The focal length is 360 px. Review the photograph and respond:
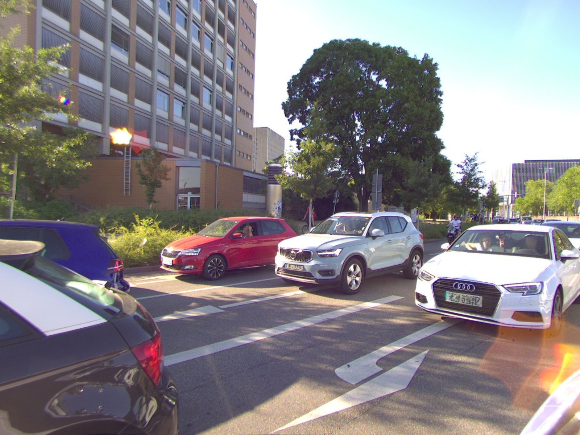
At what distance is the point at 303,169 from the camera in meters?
15.0

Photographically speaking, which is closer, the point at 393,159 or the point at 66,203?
the point at 66,203

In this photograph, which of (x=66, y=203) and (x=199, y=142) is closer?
(x=66, y=203)

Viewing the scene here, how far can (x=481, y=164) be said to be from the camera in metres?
32.5

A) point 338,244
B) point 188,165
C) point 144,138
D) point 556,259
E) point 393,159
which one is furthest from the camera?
point 144,138

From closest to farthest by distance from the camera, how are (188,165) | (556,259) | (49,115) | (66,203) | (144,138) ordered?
(556,259)
(49,115)
(66,203)
(188,165)
(144,138)

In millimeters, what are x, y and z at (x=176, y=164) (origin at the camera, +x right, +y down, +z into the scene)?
(-8821, -3952, 27565)

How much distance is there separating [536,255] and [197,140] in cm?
4714

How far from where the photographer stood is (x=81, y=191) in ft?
94.7

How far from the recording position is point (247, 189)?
112 ft

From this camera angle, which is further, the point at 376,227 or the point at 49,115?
the point at 49,115

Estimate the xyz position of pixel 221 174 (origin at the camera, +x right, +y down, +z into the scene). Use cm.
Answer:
(-559, -337, 2927)

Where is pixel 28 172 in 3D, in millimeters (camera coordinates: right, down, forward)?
(-18081, -2990, 24163)

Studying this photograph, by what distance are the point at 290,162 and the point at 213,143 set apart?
128 ft

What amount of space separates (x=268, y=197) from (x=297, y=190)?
6.73 metres

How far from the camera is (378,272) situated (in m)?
7.87

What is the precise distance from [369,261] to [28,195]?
26.2 m

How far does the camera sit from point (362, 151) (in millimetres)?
33758

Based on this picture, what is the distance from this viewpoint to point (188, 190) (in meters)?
27.6

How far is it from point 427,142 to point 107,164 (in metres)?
28.0

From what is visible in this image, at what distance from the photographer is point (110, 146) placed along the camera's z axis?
3607 cm

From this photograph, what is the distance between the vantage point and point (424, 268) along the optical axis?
556cm

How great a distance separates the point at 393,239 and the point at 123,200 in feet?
83.5
